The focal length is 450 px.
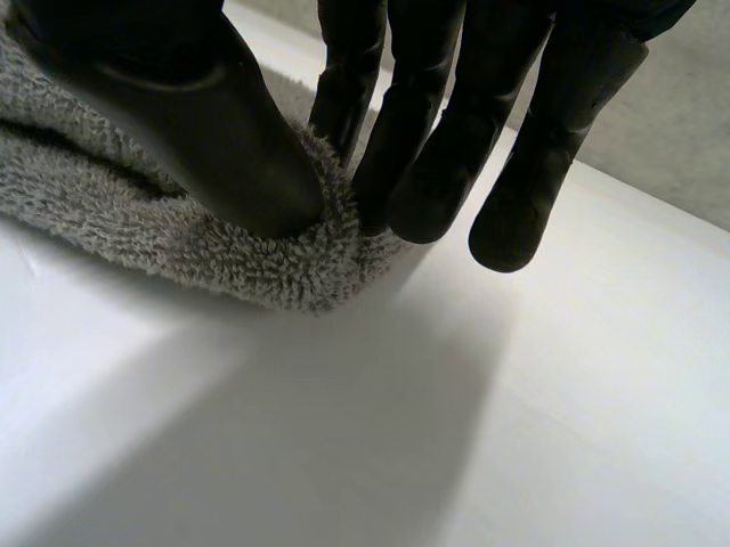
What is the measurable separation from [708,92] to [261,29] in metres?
0.59

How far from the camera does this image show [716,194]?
55.1 centimetres

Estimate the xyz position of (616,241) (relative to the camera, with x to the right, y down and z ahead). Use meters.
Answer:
(0.264, -0.030, 0.461)

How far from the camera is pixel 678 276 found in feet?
1.44

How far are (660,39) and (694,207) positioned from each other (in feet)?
0.69

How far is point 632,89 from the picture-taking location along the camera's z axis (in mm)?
553

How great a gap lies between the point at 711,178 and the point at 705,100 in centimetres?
9.3

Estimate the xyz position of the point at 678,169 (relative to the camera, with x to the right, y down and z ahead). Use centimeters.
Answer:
(40.0, -12.7, 56.1)

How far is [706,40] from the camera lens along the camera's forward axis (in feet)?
1.66

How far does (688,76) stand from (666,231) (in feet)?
0.62

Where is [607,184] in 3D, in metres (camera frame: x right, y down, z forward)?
(0.315, -0.110, 0.571)

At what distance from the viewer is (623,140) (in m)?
0.58

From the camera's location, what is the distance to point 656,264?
0.45 metres

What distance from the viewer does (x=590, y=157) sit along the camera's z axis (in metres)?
0.60

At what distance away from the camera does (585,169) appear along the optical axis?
1.915 feet

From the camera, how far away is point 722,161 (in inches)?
21.17
